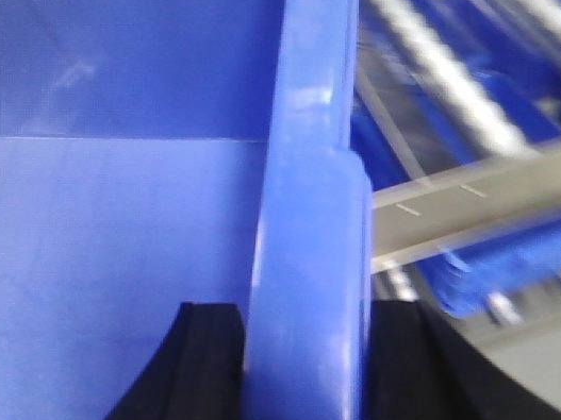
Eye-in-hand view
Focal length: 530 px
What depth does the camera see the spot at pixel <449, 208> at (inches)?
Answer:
16.2
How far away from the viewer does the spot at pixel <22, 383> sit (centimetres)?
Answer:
26.3
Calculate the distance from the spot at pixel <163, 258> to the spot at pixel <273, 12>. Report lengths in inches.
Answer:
5.6
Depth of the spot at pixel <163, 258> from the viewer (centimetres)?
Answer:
29.1
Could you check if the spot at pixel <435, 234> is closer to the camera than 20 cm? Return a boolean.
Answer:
false
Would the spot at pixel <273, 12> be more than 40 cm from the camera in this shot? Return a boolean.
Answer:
false
